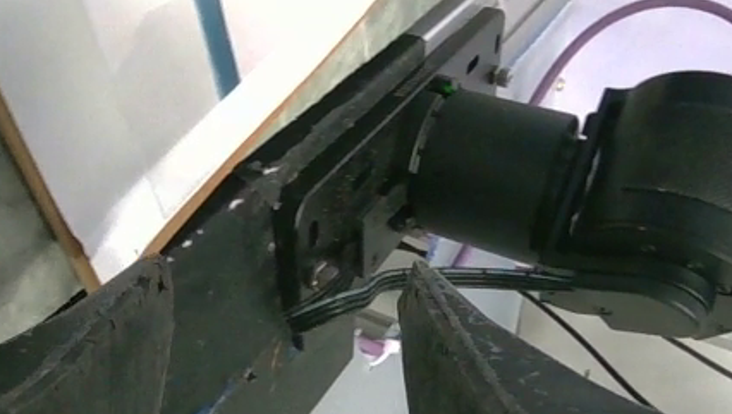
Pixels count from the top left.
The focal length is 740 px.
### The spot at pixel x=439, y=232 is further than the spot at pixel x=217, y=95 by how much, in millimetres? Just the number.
116

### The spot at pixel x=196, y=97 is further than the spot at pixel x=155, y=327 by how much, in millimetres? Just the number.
49

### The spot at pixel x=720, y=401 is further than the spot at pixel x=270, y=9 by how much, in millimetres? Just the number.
451

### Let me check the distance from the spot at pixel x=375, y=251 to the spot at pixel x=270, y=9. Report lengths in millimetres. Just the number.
116

